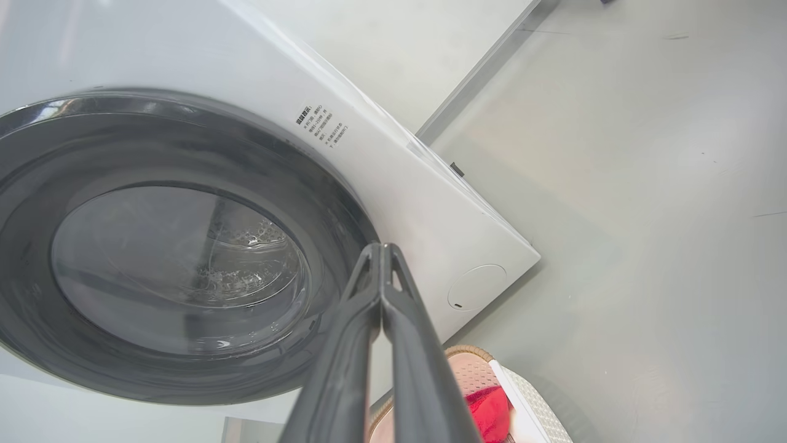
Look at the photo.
To slide the white washing machine @ (209, 171) toward the centre of the photo, which side of it should you push on, left or right?

left

Panning which way, right or left, would be a mistake if you want the white washing machine @ (209, 171) centred in the shot?

right

